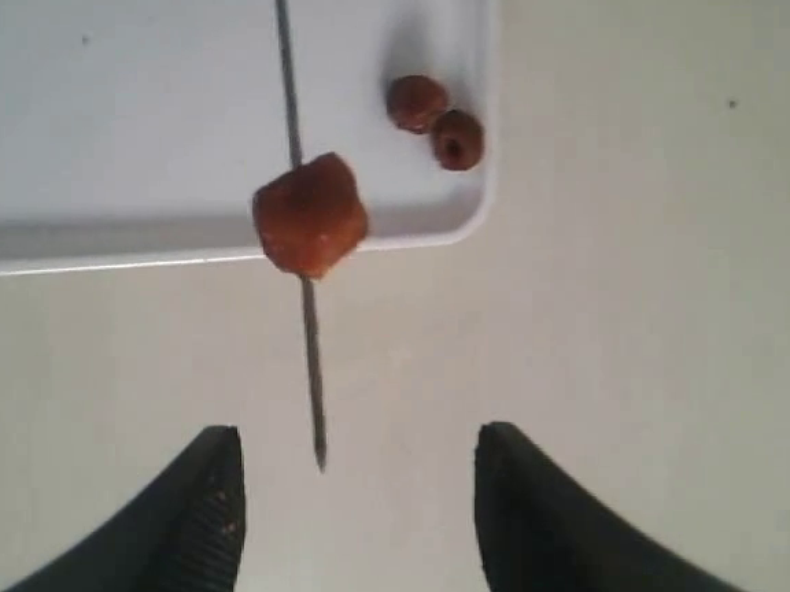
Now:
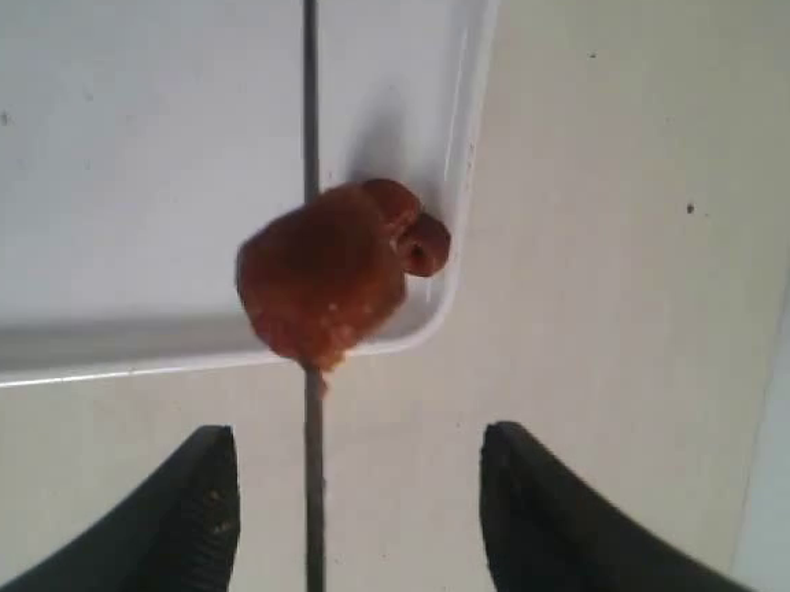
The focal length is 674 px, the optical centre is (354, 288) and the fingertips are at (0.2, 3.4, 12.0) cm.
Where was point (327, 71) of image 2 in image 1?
out of view
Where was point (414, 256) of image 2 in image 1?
[450, 151]
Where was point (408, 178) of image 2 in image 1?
[438, 73]
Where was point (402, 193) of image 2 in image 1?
[431, 89]
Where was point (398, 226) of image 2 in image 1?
[429, 117]
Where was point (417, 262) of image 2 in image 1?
[453, 156]
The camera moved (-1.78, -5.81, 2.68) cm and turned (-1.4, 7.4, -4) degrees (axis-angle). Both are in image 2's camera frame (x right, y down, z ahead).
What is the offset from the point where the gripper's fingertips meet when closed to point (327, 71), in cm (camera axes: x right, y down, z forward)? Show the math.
Same point in image 1: out of view, so can't triangulate
Depth ≈ 26.5 cm
Right of the camera = (x - centre x) · depth / focal length = (327 - 354) · 26.5 / 674 = -1.1 cm
Down from the camera = (y - centre y) · depth / focal length = (71 - 288) · 26.5 / 674 = -8.5 cm
Offset = (right, down, depth) - fingertips = (-1.1, -8.5, 26.5) - (0.2, 3.4, 12.0) = (-1.3, -11.9, 14.5) cm
Between the fingers? no
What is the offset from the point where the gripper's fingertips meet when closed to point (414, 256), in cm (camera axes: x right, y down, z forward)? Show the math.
Same point in image 1: (450, 151)
Lens distortion: small
With the camera's turn undone = (450, 151) rotated by (1.4, -7.4, 4) degrees = (372, 139)
Disparity in y = 139 - 256 = -117 px
Pixels from centre = 139 - 288 = -149 px
Depth = (focal length · move down - pixels from centre · move ahead) / disparity = (674 · (-5.81) - (-149) · 2.68) / (-117) = (-3915.94 - (-399.32)) / (-117) = -3516.62 / (-117) = 30.1 cm
Right of the camera = (x - centre x) · depth / focal length = (414 - 354) · 30.1 / 674 = 2.7 cm
Down from the camera = (y - centre y) · depth / focal length = (256 - 288) · 30.1 / 674 = -1.4 cm
Offset = (right, down, depth) - fingertips = (2.7, -1.4, 30.1) - (0.2, 3.4, 12.0) = (2.5, -4.8, 18.1) cm
Between the fingers? no
